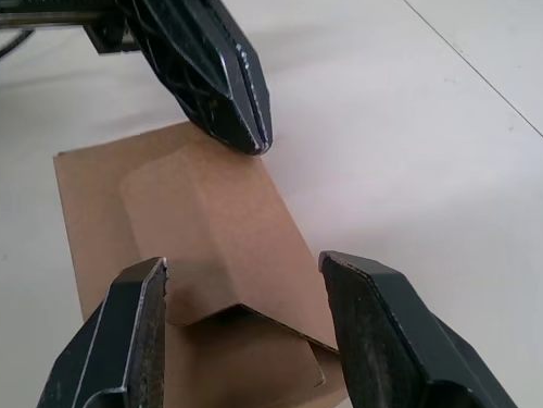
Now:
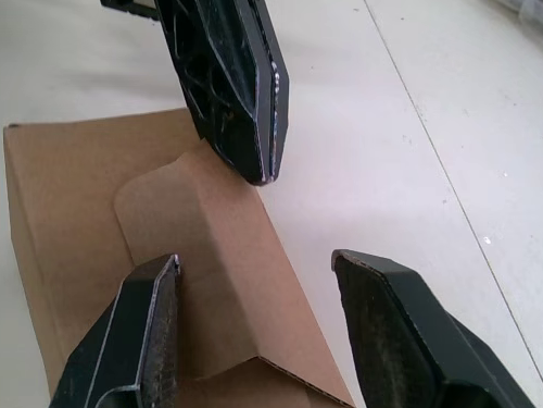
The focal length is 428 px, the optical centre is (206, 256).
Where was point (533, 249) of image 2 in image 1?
out of view
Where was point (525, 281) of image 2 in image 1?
out of view
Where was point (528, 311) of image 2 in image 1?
out of view
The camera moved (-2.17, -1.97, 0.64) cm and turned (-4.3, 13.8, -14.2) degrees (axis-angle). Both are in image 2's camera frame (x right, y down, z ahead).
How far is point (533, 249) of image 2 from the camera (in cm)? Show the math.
In image 1: out of view, so can't triangulate
Depth by eye: about 27.0 cm
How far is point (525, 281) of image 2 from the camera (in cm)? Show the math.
In image 1: out of view, so can't triangulate
Depth by eye: about 25.6 cm
